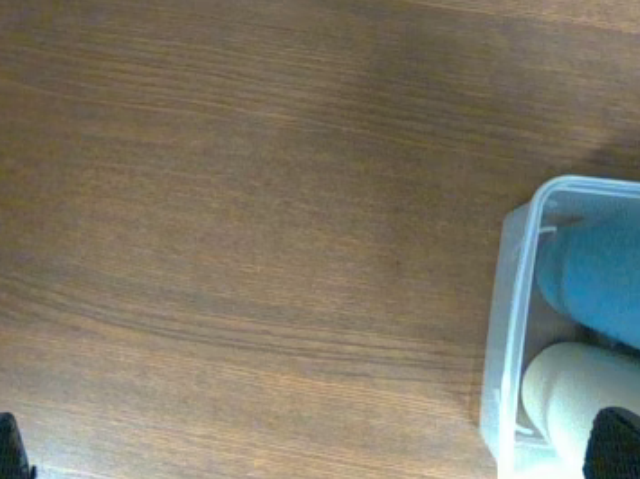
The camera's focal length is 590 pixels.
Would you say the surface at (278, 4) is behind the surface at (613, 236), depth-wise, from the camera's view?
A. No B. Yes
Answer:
B.
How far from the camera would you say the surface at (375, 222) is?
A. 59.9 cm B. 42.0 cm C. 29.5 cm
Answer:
B.
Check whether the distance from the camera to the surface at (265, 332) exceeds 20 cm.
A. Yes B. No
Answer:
A.
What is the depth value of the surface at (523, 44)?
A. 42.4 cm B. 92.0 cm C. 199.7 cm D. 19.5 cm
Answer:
A.
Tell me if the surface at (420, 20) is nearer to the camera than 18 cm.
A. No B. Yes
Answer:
A.
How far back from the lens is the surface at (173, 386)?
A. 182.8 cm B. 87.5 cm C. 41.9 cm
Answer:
C.
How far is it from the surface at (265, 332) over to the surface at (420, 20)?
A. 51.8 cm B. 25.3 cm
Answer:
B.
